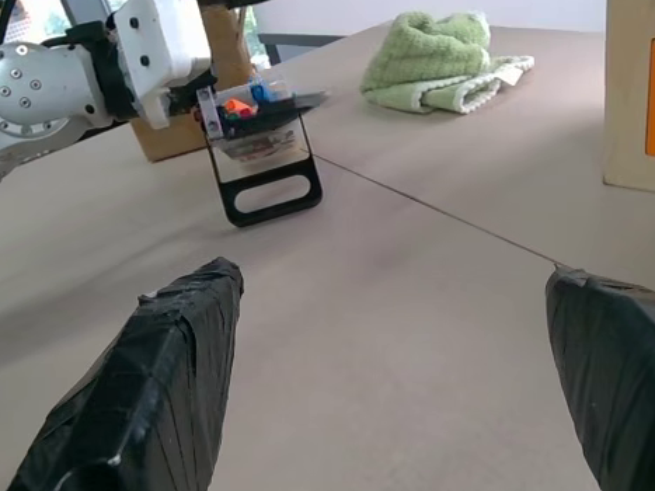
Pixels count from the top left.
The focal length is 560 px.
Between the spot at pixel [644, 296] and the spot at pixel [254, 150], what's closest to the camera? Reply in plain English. That's the spot at pixel [644, 296].
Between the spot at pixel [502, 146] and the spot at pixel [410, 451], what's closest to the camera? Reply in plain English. That's the spot at pixel [410, 451].
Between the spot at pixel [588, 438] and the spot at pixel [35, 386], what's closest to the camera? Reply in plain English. That's the spot at pixel [588, 438].
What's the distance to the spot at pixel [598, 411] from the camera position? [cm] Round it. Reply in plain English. Estimated at 8 cm.
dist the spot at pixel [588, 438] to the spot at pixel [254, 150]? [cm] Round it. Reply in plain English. Somewhere around 39 cm.
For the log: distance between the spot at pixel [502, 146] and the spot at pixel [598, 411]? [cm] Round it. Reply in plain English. It's about 42 cm.
